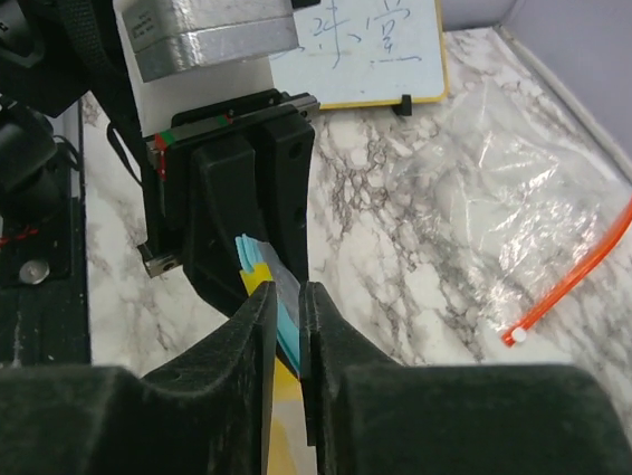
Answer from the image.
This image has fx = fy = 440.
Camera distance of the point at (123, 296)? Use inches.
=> It's roughly 18.1 inches from the lens.
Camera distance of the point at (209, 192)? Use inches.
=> It's roughly 6.4 inches from the lens.
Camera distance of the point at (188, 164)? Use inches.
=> It's roughly 6.5 inches from the lens.
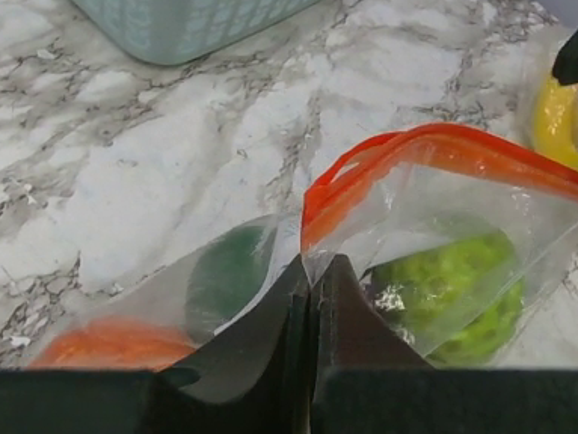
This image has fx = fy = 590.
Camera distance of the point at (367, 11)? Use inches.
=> It's roughly 21.9 inches from the lens.
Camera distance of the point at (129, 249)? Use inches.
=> It's roughly 14.4 inches from the lens.
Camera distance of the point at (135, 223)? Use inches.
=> It's roughly 14.8 inches from the lens.
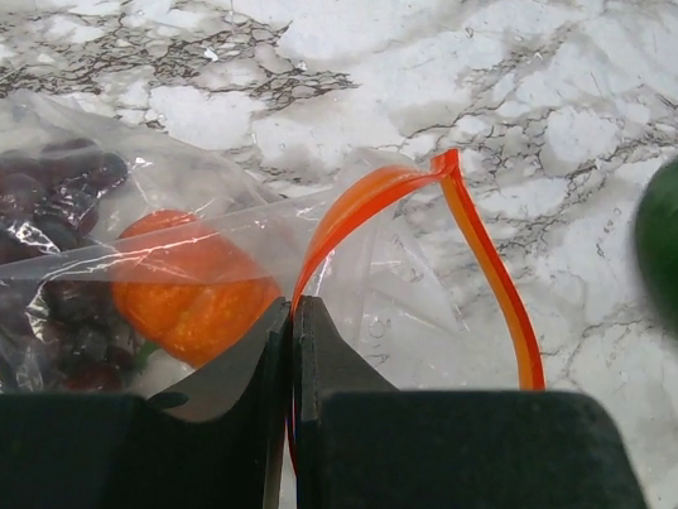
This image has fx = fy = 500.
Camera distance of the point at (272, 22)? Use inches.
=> It's roughly 11.9 inches from the lens.
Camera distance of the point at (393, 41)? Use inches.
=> It's roughly 12.9 inches from the lens.
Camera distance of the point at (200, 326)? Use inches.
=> It's roughly 8.1 inches from the lens.
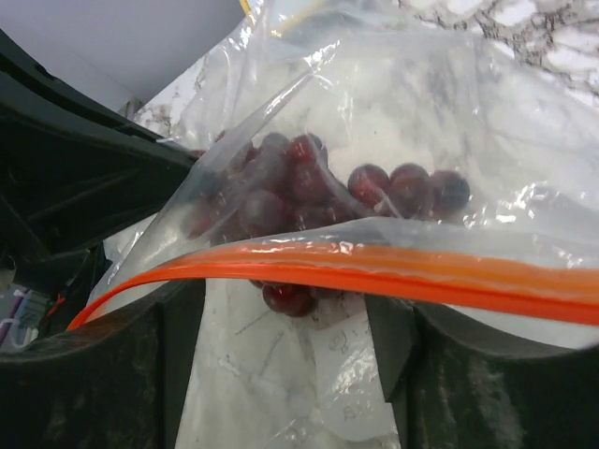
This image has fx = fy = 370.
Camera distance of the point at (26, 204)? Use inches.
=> It's roughly 5.7 inches from the lens.
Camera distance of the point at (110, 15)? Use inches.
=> It's roughly 17.7 inches from the lens.
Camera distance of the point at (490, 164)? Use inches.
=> It's roughly 7.1 inches from the lens.
